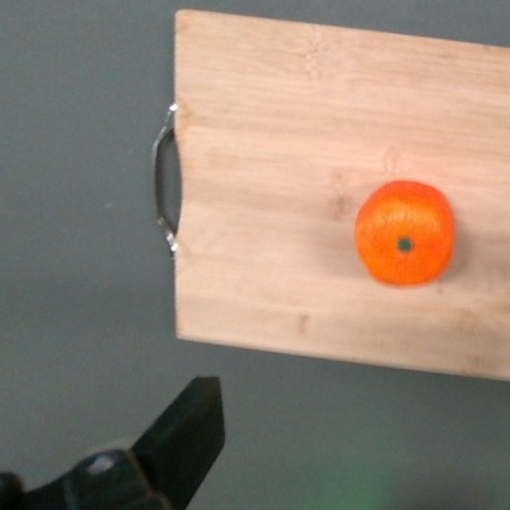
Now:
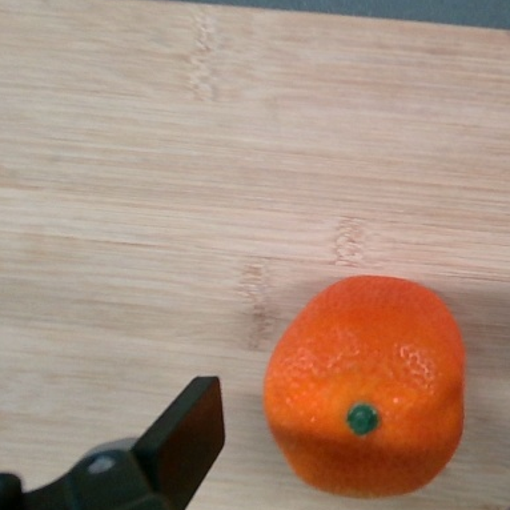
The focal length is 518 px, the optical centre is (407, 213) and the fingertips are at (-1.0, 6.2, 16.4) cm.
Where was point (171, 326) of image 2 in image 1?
[290, 207]
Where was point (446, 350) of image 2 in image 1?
[445, 216]
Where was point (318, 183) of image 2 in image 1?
[376, 128]
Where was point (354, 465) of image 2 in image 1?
[400, 267]
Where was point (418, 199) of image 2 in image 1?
[431, 139]
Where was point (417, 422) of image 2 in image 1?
[430, 247]
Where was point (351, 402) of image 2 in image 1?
[399, 238]
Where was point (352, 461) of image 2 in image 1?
[398, 265]
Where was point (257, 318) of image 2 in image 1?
[339, 204]
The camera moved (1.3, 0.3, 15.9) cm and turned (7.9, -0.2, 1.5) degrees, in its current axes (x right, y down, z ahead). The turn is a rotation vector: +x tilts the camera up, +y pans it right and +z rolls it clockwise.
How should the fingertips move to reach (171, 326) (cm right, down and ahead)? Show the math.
Match in image 1: (290, 207)
Lens distortion: small
Without the rotation = (290, 207) rotated by (-7.9, 0.2, -1.5) degrees = (292, 282)
Parallax in x = 292 - 171 = 121 px
Pixels from centre = 292 - 407 = -115 px
Depth = (focal length × move right - pixels from centre × move ahead) / parallax = (518 × 1.3 - (-115) × 15.9) / 121 = (673.4 - (-1828.5)) / 121 = 2501.9 / 121 = 20.7 cm
Right of the camera = (x - centre x) × depth / focal length = (171 - 407) × 20.7 / 518 = -9.4 cm
Down from the camera = (y - centre y) × depth / focal length = (326 - 213) × 20.7 / 518 = 4.5 cm
From the fingertips = (right, down, depth) - fingertips = (-9.4, 4.5, 20.7) - (-1.0, 6.2, 16.4) = (-8.4, -1.7, 4.3) cm
Between the fingers? no
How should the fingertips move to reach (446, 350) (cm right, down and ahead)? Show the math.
Match in image 1: (445, 216)
Lens distortion: small
Without the rotation = (445, 216) rotated by (-7.9, 0.2, -1.5) degrees = (448, 287)
Parallax in y = 287 - 350 = -63 px
Pixels from centre = 287 - 213 = 74 px
Depth = (focal length × move down - pixels from centre × move ahead) / parallax = (518 × 0.3 - 74 × 15.9) / (-63) = (155.4 - 1176.6) / (-63) = -1021.2 / (-63) = 16.2 cm
Right of the camera = (x - centre x) × depth / focal length = (446 - 407) × 16.2 / 518 = 1.2 cm
Down from the camera = (y - centre y) × depth / focal length = (350 - 213) × 16.2 / 518 = 4.3 cm
From the fingertips = (right, down, depth) - fingertips = (1.2, 4.3, 16.2) - (-1.0, 6.2, 16.4) = (2.2, -1.9, -0.2) cm
Between the fingers? no
